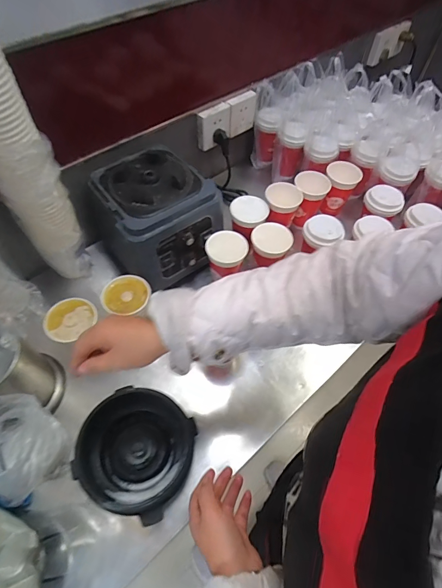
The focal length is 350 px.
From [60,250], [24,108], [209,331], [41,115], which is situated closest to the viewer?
[209,331]

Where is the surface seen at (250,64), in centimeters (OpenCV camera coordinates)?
(10.0, -77.2, 116.7)

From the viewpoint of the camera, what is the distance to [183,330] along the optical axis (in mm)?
364

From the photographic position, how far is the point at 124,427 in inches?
22.03

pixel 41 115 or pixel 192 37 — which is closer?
pixel 192 37

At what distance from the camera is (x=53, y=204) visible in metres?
0.606

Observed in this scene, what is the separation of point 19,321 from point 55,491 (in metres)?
0.331

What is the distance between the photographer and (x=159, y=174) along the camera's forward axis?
2.166 feet

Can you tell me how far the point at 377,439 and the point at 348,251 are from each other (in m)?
0.192

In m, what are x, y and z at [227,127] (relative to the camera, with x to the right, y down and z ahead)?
(0.017, -0.427, 0.891)

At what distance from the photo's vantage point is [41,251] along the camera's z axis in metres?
0.689

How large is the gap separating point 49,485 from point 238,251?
0.548 metres

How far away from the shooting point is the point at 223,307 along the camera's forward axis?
36.7 cm

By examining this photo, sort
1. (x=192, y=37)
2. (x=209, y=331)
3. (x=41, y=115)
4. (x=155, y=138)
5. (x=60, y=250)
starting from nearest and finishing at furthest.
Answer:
(x=209, y=331) < (x=60, y=250) < (x=155, y=138) < (x=192, y=37) < (x=41, y=115)

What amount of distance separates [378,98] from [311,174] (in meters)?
0.422

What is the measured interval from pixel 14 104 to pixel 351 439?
1.909 feet

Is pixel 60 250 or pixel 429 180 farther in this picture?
pixel 429 180

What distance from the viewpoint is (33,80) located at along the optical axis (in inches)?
42.98

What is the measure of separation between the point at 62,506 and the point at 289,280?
1.856ft

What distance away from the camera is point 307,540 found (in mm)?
269

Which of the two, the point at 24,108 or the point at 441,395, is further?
the point at 24,108

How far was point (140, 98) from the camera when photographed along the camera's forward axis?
1.118 meters

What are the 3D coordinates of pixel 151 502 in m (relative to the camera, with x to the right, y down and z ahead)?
(-0.101, 0.303, 0.503)
